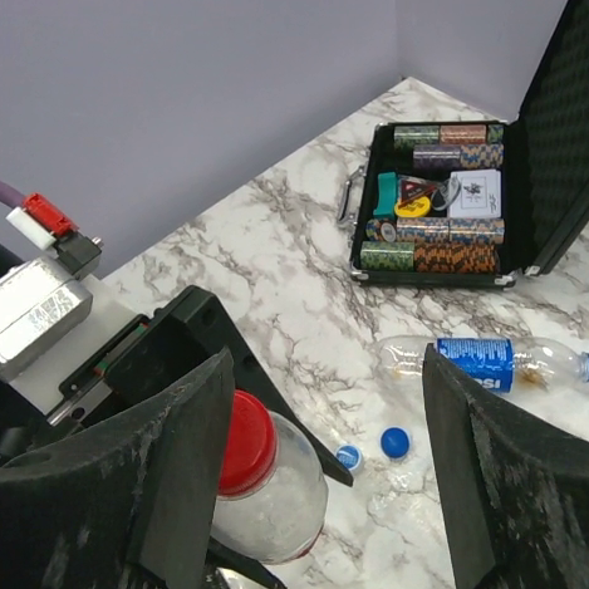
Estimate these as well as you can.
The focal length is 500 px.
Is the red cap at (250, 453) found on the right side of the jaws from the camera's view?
No.
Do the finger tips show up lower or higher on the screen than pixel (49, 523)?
The finger tips are higher in the picture.
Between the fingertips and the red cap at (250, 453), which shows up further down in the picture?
The red cap at (250, 453) is further down in the picture.
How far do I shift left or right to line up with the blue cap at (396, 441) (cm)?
Approximately 5.8 cm right.
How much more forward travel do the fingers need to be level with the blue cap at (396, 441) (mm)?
Estimated 139 mm.
